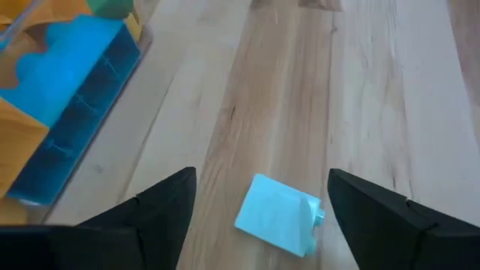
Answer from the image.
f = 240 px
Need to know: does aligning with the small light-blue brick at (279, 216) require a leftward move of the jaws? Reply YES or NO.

NO

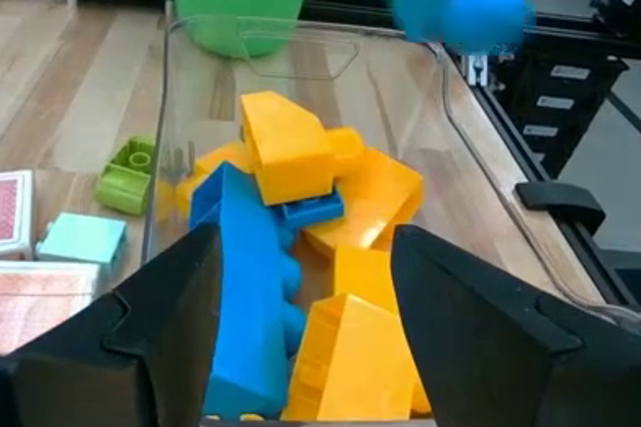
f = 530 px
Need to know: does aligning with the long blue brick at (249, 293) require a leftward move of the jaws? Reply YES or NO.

YES

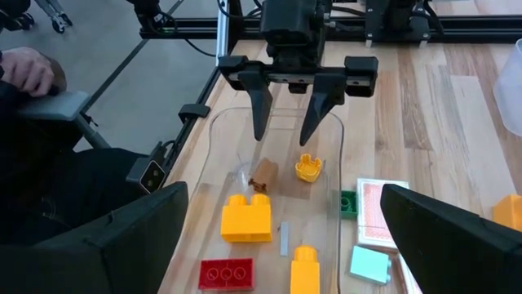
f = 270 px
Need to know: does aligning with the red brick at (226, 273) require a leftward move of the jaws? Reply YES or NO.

YES

